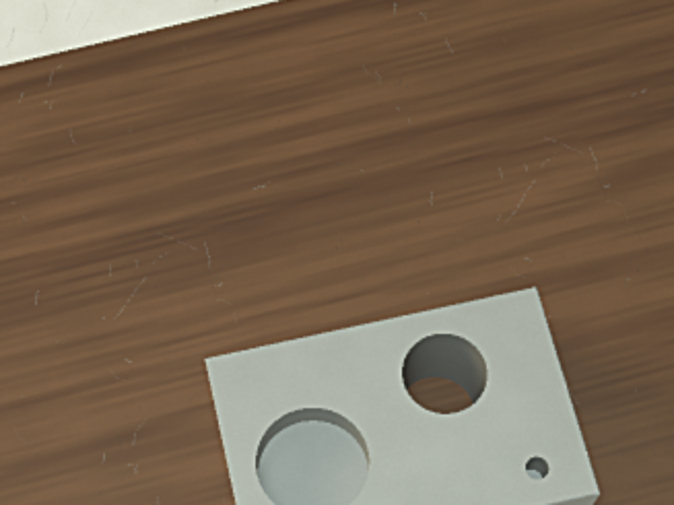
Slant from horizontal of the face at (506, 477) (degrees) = 0
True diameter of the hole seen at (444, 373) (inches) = 1.2
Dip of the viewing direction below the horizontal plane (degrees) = 66
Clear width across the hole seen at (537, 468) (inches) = 0.3
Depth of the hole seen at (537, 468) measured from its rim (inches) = 0.7
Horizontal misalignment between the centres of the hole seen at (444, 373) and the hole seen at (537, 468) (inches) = 1.9
